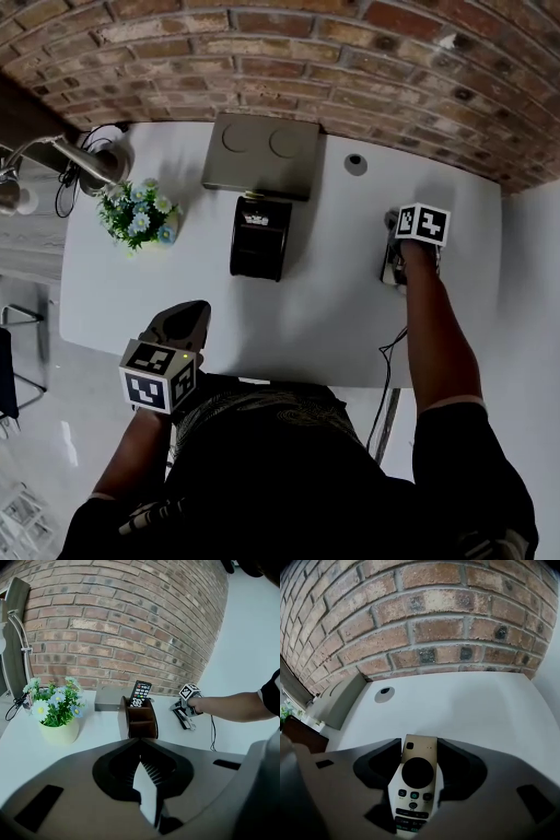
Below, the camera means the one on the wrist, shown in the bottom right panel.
Question: Is it the surface at [361, 653] or the surface at [460, 743] that's farther from the camera?
Answer: The surface at [361, 653]

Question: depth of the surface at [476, 678]
I need it in mm.
Answer: About 192 mm

Question: Compare the depth of the surface at [407, 726] and the surface at [353, 646]; which is closer to the camera?
Answer: The surface at [407, 726]

